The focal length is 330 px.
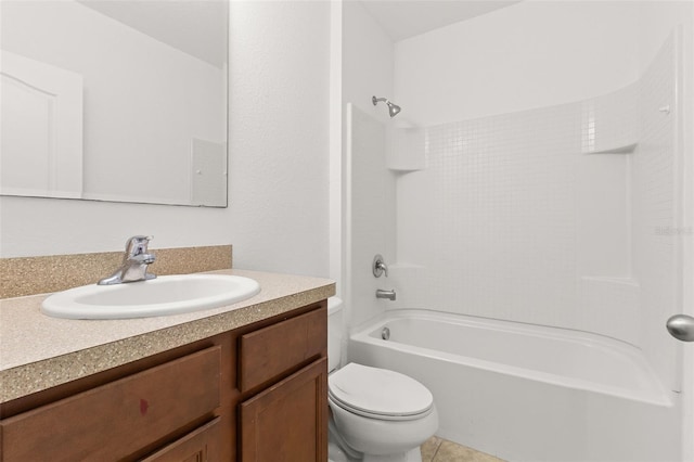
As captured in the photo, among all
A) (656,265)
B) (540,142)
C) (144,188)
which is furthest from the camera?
(540,142)

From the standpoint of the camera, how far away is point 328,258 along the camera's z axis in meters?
1.86

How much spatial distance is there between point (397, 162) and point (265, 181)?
1289mm

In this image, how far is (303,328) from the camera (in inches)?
33.2

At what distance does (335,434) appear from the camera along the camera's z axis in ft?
4.61

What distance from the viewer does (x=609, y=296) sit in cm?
184

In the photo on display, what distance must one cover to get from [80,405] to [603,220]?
2.36 m

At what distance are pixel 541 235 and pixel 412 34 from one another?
5.59ft

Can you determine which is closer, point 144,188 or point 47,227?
point 47,227

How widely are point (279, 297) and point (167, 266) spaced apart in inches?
18.9

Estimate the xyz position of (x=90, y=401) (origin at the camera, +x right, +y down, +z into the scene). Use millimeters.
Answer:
(-350, 233, 448)

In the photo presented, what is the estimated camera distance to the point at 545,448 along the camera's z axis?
142 cm

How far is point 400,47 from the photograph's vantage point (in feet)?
8.27

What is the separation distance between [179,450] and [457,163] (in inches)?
87.7

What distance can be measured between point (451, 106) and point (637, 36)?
1017 millimetres

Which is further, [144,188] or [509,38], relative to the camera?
[509,38]

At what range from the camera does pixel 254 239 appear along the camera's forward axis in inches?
53.8

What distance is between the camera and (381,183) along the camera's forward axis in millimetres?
2279

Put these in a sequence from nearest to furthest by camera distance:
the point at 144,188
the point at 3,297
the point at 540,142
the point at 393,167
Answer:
1. the point at 3,297
2. the point at 144,188
3. the point at 540,142
4. the point at 393,167

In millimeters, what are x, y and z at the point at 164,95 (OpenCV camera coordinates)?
(-596, -441, 1071)

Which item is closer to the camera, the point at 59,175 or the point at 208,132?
the point at 59,175

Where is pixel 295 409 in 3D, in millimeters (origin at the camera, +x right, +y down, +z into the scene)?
(-129, 447, 823)

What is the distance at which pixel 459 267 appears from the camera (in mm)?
2297
